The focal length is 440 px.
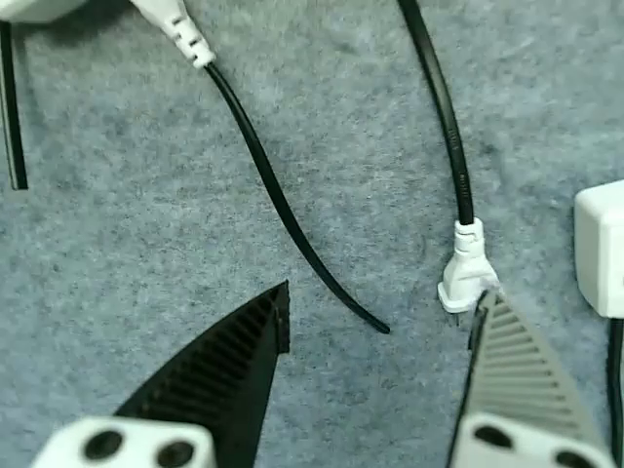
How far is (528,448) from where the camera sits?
67mm

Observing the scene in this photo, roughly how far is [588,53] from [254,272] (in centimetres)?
14.9

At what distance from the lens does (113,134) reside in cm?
16.5

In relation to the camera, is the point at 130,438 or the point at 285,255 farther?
the point at 285,255

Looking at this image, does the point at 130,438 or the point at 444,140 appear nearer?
the point at 130,438

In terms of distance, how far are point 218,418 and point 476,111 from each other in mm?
137

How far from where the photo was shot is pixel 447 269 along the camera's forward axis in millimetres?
183

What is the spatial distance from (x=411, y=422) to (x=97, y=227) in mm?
175

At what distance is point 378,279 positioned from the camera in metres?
0.191

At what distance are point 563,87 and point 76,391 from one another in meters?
0.248

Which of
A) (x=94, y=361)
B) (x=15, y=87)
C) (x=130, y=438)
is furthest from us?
(x=94, y=361)

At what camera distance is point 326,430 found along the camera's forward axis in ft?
0.743

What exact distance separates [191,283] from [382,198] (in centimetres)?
8.9

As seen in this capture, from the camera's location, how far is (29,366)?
0.209 metres

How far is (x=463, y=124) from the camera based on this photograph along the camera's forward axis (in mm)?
164

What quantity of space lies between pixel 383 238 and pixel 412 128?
0.150 feet

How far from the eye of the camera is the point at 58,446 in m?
0.070

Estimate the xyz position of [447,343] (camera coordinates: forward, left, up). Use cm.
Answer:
(20.5, -6.3, -5.0)

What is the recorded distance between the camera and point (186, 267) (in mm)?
188

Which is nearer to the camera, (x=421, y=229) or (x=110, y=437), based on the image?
(x=110, y=437)

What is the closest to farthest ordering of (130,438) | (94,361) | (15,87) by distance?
(130,438) < (15,87) < (94,361)

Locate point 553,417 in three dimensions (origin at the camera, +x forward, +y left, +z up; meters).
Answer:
(0.073, -0.040, -0.030)

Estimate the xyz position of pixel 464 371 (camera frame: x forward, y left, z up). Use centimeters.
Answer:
(21.1, -7.3, -6.5)
